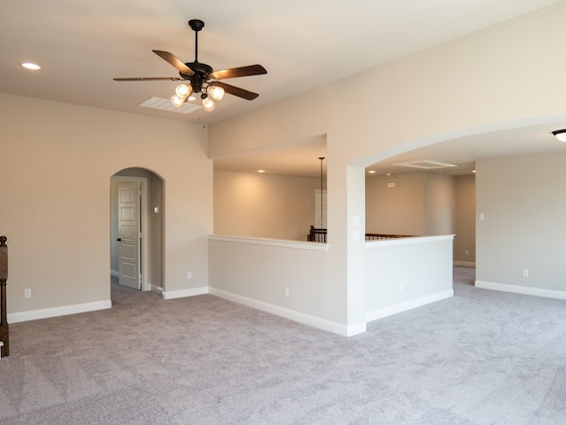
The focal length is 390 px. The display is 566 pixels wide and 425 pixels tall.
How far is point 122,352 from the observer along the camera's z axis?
3.88 m

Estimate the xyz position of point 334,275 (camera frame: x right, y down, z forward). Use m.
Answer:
(0.61, 0.73, 4.57)

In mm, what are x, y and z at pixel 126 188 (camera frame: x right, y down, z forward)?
(-3021, -462, 7527)

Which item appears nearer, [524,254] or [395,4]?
[395,4]

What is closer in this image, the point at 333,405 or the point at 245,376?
the point at 333,405

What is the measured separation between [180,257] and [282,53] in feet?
12.9

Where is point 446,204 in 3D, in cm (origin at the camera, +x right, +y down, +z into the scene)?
(435, -21, 1041)

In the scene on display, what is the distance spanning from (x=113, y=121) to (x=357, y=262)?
4123mm

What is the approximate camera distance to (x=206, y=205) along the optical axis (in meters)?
6.80

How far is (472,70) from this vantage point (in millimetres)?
3352

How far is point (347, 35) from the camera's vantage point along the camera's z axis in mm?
3408

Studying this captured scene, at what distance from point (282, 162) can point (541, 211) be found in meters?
4.70

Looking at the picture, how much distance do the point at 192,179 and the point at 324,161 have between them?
2.68 meters

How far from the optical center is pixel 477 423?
2.58 m

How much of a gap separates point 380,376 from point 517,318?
3002mm

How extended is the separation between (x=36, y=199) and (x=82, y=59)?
228cm

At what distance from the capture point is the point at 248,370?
343 centimetres

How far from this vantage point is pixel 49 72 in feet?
14.0

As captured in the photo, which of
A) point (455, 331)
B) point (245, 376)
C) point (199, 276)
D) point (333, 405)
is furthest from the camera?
point (199, 276)

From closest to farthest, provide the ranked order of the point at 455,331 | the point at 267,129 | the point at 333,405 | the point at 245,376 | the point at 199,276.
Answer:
the point at 333,405
the point at 245,376
the point at 455,331
the point at 267,129
the point at 199,276

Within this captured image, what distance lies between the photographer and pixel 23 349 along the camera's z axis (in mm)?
3974

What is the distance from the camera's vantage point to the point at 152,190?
277 inches
